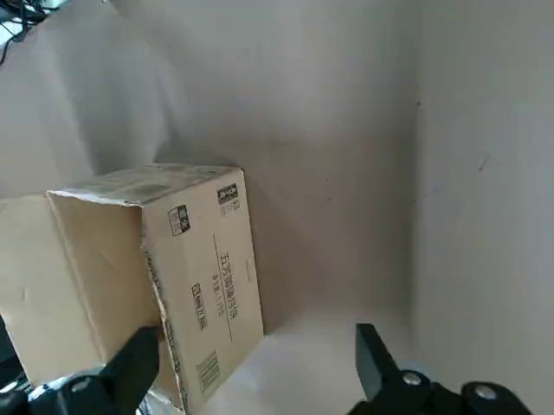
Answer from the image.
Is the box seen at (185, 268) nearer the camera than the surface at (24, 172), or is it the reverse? The box seen at (185, 268).
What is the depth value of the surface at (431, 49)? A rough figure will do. 36 centimetres.
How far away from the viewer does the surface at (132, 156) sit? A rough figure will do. 69 centimetres.
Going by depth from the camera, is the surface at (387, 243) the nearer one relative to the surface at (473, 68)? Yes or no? No.
